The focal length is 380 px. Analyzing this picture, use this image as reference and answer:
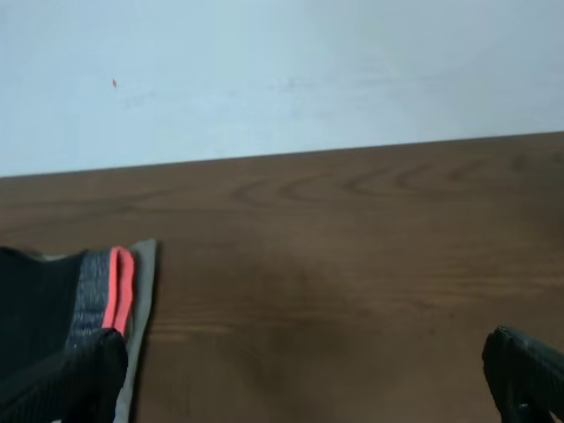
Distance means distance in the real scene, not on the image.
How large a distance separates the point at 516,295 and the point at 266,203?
408 millimetres

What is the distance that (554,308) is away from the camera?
1.656 ft

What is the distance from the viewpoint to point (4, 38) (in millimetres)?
554

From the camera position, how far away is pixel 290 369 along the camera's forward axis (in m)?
0.471

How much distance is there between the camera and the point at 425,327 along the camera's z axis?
0.498 m

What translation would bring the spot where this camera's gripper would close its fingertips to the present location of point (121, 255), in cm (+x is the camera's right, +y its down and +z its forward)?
(-20.2, 2.0, 38.6)

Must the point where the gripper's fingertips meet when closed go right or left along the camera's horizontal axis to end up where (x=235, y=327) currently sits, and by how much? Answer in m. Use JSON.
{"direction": "left", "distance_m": 0.066}

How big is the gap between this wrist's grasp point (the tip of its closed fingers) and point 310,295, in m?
0.451

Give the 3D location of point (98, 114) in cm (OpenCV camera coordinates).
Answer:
(-30.3, -16.0, 64.9)

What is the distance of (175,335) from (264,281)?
138 millimetres

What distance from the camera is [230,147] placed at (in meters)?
0.718

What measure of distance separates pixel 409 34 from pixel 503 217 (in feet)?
1.106

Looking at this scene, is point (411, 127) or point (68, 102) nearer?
point (68, 102)

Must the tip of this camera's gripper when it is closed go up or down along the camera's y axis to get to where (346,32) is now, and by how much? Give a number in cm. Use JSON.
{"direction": "up", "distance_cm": 30.8}

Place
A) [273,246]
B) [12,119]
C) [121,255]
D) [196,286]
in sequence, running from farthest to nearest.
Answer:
[12,119]
[273,246]
[196,286]
[121,255]

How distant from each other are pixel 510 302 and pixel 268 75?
19.68 inches

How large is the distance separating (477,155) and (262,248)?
0.458 meters

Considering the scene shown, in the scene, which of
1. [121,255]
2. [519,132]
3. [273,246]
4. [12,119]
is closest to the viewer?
[121,255]

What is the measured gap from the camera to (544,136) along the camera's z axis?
747 mm

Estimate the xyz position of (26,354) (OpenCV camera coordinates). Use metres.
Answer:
(-0.275, 0.154, 0.426)

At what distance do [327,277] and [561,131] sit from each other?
60.9 cm

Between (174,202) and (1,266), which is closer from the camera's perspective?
(1,266)

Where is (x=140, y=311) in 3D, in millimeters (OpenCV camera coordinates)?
(-180, 128, 499)

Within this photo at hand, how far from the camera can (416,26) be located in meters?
0.576

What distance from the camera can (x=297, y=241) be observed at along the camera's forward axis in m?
0.601

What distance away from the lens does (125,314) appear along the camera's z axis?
0.463 meters

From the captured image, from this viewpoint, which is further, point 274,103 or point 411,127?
point 411,127
